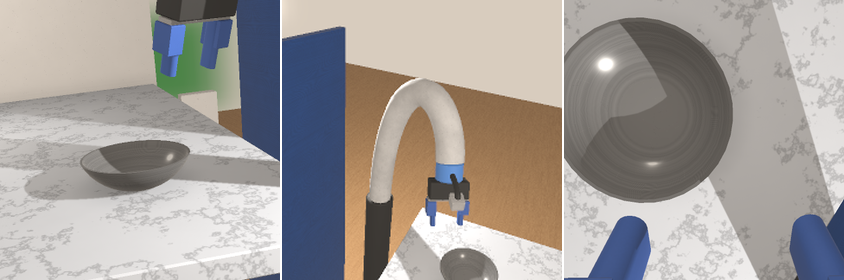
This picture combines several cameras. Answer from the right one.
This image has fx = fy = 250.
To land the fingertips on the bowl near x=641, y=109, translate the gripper 74 millimetres left, 8 millimetres up and 153 millimetres forward.
